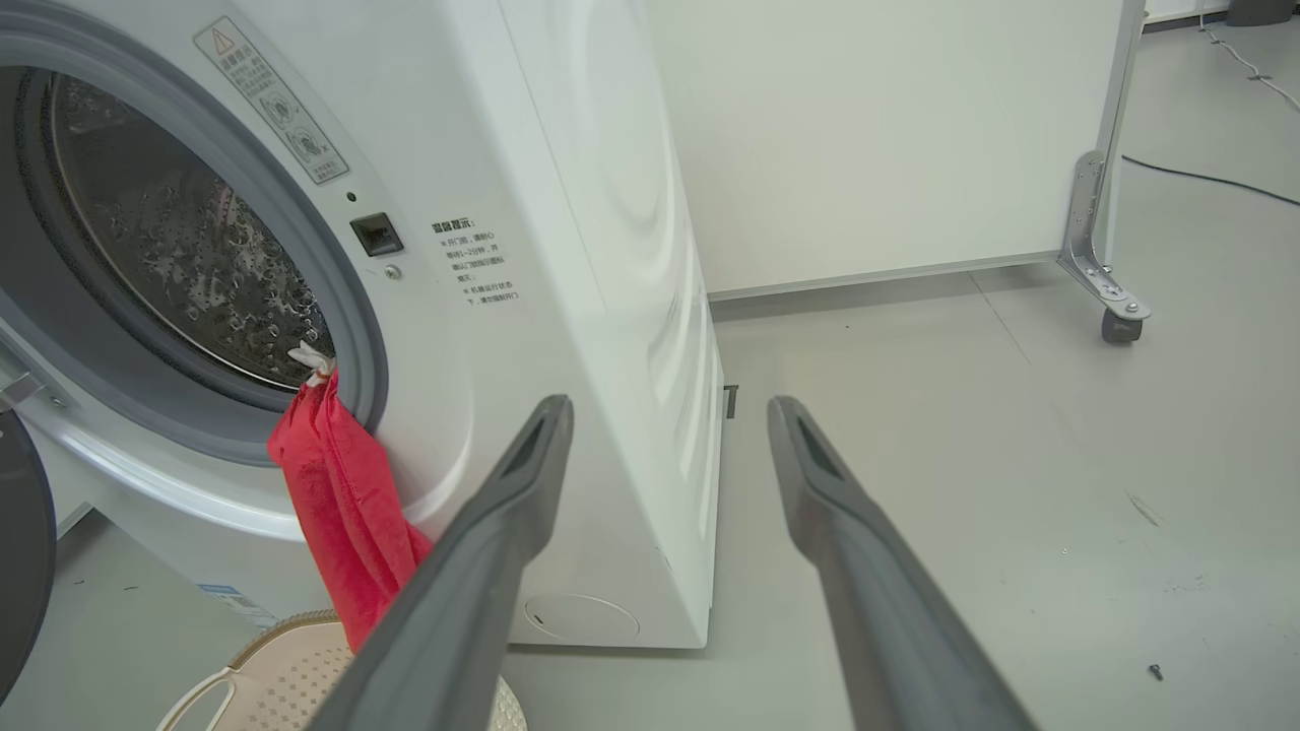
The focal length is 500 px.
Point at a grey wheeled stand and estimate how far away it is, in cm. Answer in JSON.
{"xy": [1125, 311], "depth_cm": 64.7}
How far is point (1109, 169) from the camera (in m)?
0.67
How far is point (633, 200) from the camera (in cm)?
38.0
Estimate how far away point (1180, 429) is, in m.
0.55
